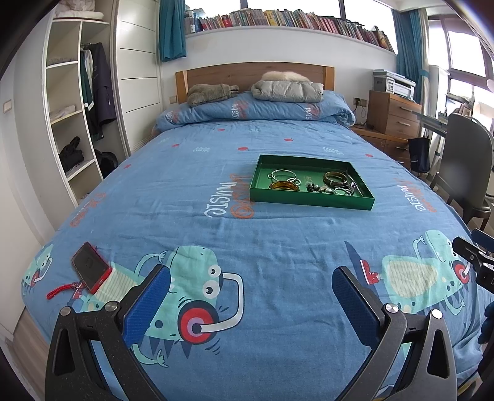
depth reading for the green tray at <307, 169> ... 569 mm.
